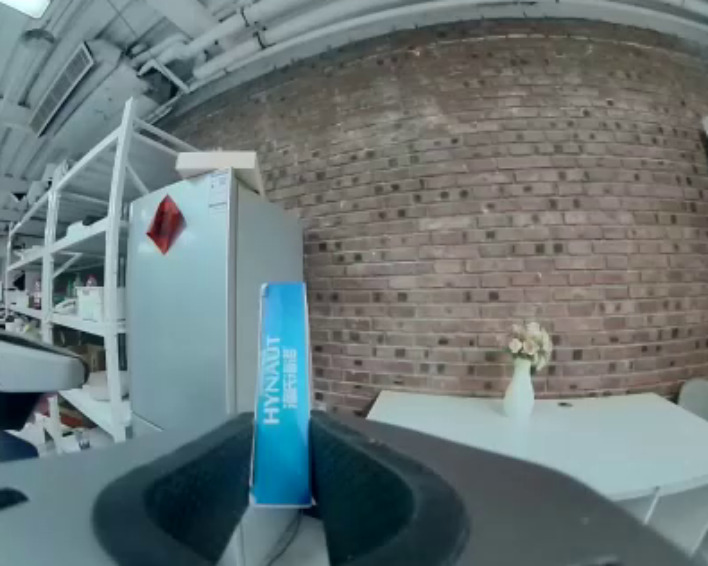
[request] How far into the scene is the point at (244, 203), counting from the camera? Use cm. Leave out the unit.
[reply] 75.8
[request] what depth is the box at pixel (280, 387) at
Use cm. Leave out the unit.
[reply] 10.6
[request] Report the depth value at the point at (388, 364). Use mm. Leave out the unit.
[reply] 1156
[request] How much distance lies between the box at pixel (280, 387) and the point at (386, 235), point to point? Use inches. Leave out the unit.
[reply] 43.8
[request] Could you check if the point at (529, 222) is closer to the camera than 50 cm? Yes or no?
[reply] no
